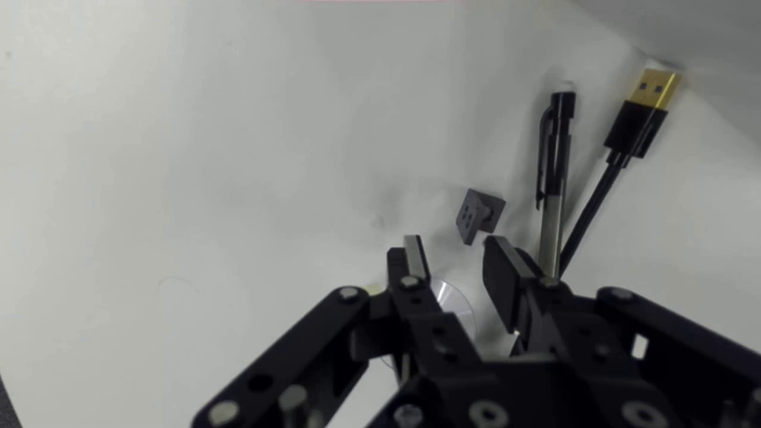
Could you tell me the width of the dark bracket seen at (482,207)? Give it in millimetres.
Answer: roughly 16mm
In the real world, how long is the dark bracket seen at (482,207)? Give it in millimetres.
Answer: Roughly 22mm at its longest.
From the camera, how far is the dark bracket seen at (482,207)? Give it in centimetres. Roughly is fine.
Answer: Its depth is about 17cm.
